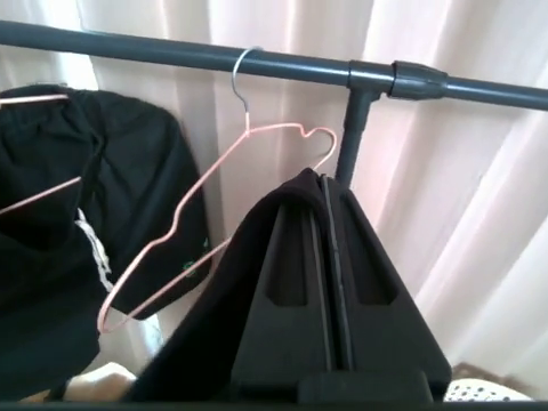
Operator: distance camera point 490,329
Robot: ~99.4 cm
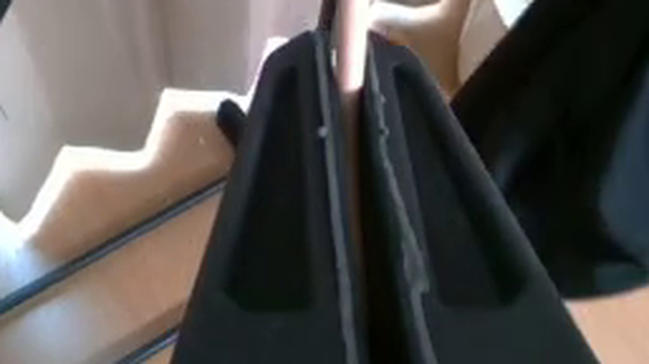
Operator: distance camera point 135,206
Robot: ~124.5 cm
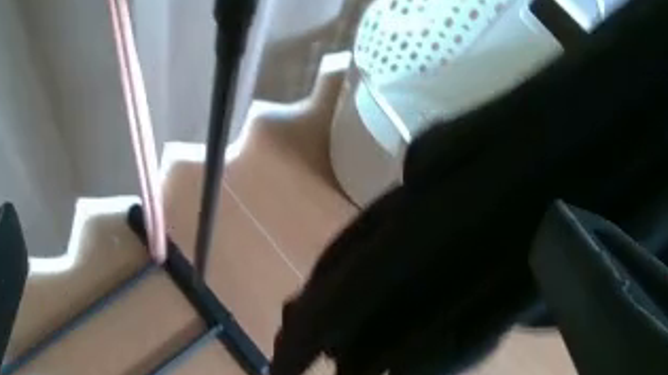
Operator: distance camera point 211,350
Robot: ~118.2 cm
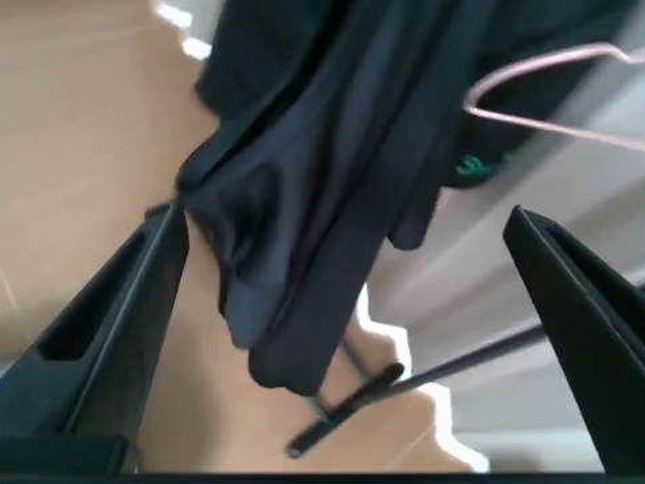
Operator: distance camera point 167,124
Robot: ~136.2 cm
